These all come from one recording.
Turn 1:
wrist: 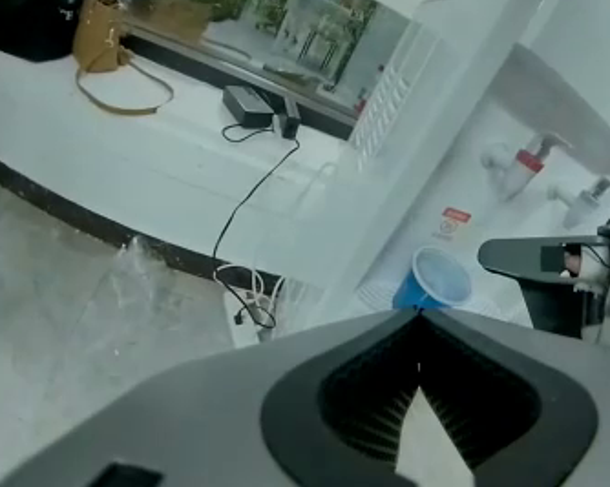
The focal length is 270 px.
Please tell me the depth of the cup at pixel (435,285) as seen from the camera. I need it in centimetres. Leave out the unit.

26.6

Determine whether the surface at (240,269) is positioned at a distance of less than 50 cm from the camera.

No

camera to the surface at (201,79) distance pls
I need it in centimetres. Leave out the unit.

71.4

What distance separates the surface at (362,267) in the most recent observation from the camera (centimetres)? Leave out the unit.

28.3

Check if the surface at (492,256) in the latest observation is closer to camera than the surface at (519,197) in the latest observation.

Yes

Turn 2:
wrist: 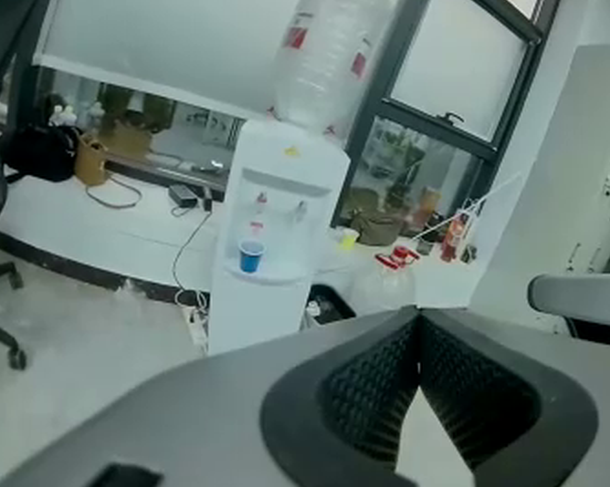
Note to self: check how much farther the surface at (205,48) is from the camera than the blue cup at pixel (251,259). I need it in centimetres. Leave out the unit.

25.0

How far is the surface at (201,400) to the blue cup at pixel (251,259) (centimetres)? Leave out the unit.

78.5

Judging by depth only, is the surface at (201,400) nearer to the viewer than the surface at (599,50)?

Yes

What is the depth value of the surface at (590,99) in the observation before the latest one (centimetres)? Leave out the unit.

11.8

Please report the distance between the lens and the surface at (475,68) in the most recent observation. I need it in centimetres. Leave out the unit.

114.6

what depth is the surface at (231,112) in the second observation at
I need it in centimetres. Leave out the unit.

124.3

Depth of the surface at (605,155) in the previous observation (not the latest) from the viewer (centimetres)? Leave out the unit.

16.0

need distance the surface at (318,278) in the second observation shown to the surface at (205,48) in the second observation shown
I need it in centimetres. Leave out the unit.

114.5

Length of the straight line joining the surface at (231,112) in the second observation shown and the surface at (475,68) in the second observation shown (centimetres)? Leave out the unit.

135.7

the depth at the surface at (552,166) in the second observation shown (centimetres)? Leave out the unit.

100.7

